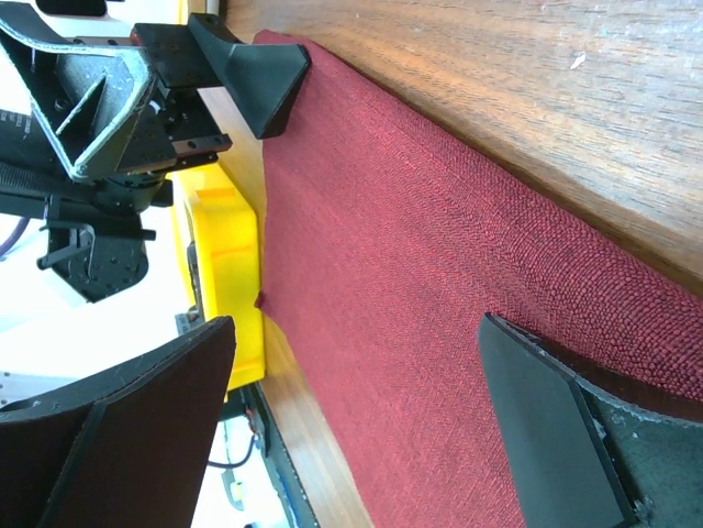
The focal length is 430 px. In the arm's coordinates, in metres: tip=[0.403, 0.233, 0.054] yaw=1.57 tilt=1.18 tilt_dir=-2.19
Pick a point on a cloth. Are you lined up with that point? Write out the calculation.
Cloth: pixel (401, 237)
Spot straight below the gripper: (455, 301)
Gap right in the image ≈ -0.040 m
Gap up in the image ≈ 0.017 m
Image right, in the arm's axes = (cos(yaw), sin(yaw)) = (cos(1.57), sin(1.57)) = (0.001, 1.000)
Image up, in the arm's axes = (-sin(yaw), cos(yaw)) = (-1.000, 0.001)
Move = gap right × image right + gap up × image up = -0.040 × (0.001, 1.000) + 0.017 × (-1.000, 0.001) = (-0.017, -0.040) m
New position = tip + move = (0.403, 0.233) + (-0.017, -0.040) = (0.386, 0.193) m
Distance to move = √((-0.017)² + (-0.040)²) = 0.043 m
Lined up (within 0.02 m)? 0.043 ≥ 0.02, so no
